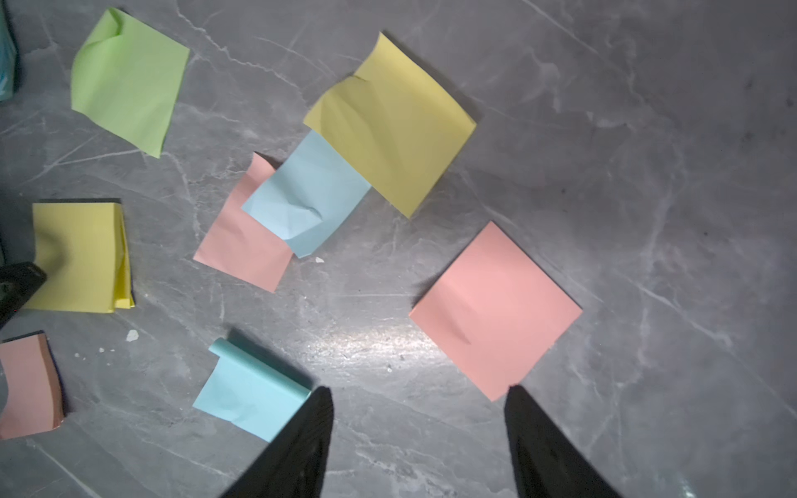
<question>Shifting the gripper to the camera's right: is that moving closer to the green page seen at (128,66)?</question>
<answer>No.</answer>
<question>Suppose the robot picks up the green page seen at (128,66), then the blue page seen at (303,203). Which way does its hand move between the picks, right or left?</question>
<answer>Right.</answer>
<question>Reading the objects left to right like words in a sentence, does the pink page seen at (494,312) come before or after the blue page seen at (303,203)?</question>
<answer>After.</answer>
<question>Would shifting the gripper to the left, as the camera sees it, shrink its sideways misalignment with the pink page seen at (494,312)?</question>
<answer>No.</answer>
